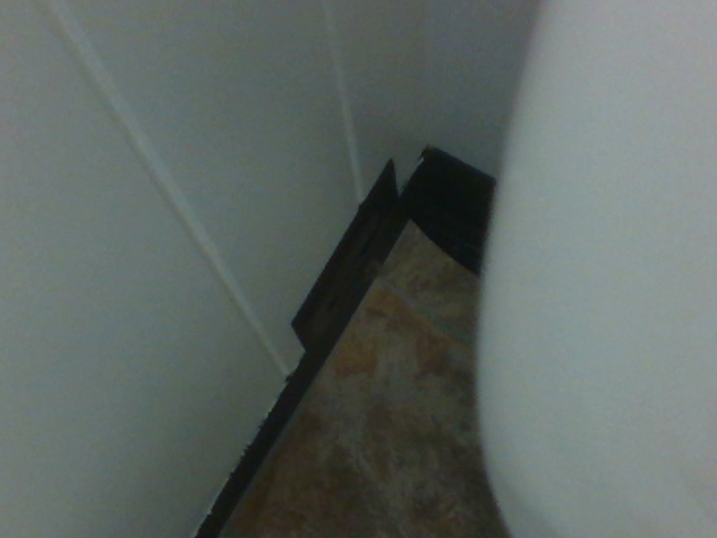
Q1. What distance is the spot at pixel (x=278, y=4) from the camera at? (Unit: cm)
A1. 40.3cm

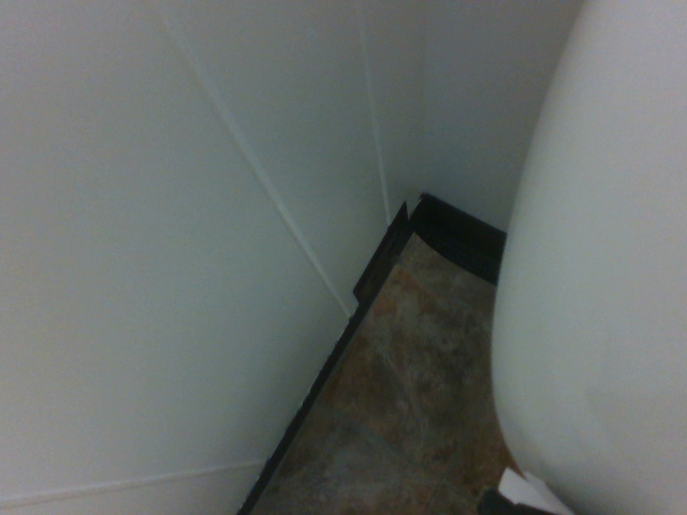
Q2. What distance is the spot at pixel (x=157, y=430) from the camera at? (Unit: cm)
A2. 36.9cm

